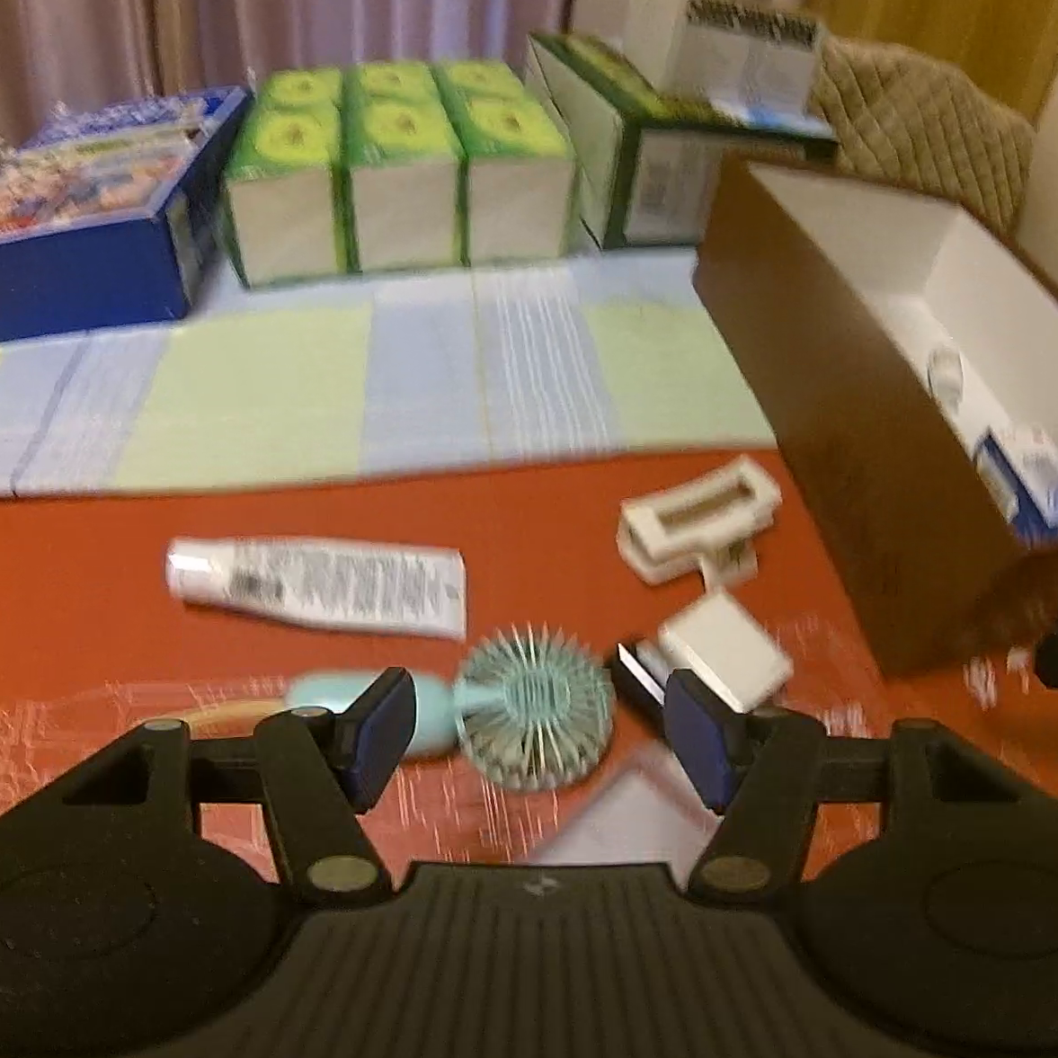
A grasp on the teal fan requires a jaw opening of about 0.06 m.
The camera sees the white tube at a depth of 0.30 m.
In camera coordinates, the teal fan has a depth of 0.24 m.
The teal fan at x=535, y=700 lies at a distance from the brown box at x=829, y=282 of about 0.26 m.
